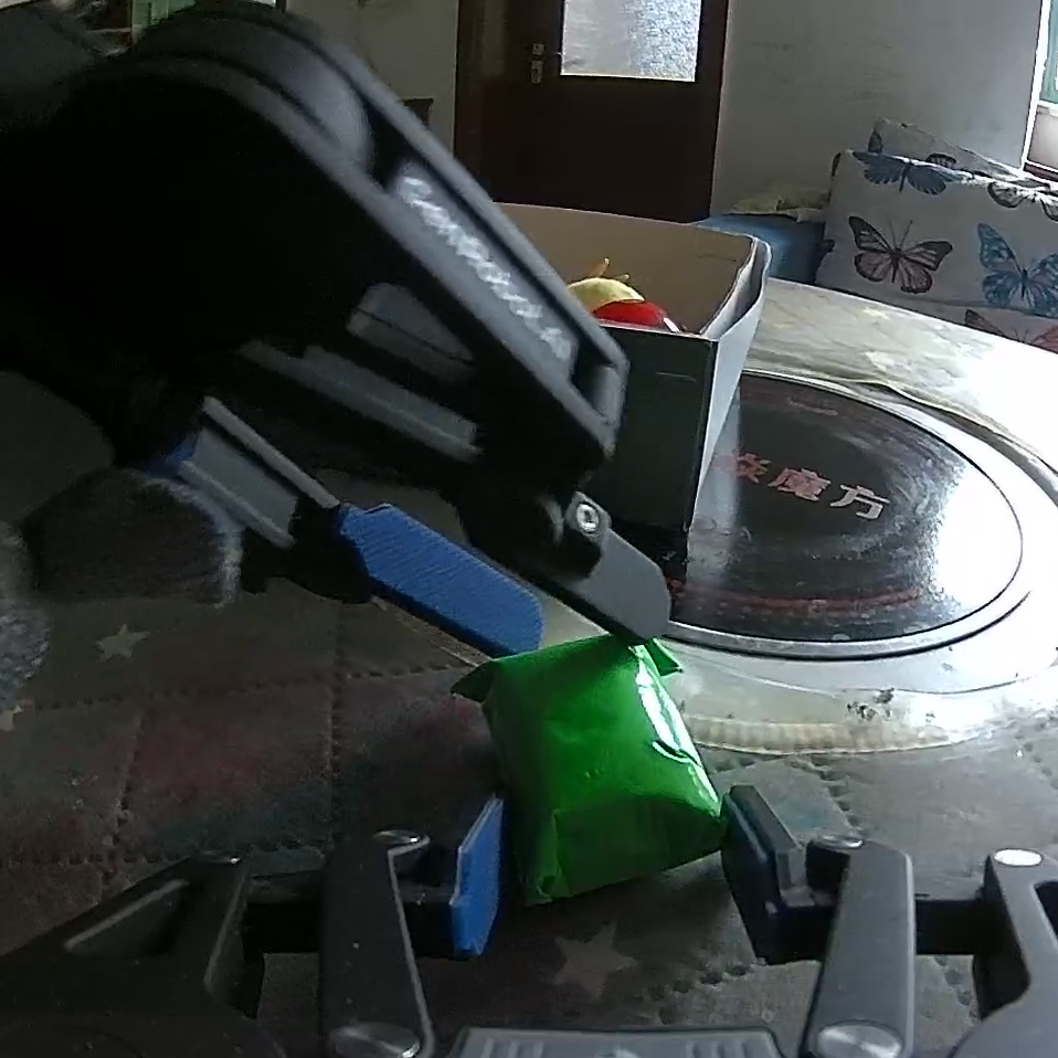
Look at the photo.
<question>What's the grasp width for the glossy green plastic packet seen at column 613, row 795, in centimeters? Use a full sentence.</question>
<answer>Width-wise, the glossy green plastic packet seen at column 613, row 795 comes in at 3.2 cm.</answer>
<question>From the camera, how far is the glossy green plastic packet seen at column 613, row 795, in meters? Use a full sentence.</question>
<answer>The glossy green plastic packet seen at column 613, row 795 lies at roughly 0.129 m from the camera.</answer>
